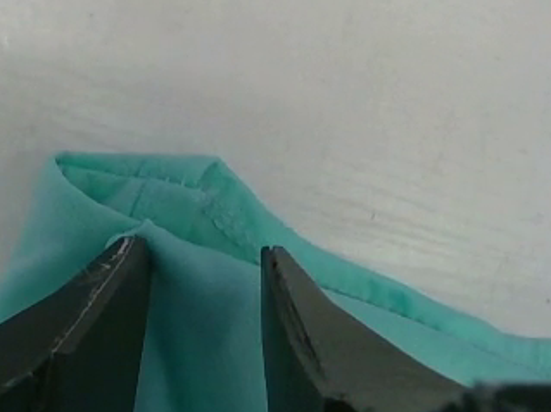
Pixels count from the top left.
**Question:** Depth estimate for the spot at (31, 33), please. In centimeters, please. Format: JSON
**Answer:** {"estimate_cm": 15.7}

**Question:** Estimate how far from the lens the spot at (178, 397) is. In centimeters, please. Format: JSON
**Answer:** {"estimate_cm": 17.5}

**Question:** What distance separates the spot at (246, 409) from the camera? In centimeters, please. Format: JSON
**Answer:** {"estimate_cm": 17.9}

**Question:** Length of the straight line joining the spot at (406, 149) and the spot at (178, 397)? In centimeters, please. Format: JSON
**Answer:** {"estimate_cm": 9.5}

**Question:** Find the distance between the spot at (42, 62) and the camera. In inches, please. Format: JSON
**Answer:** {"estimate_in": 6.2}

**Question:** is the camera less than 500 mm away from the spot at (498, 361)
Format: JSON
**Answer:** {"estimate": true}

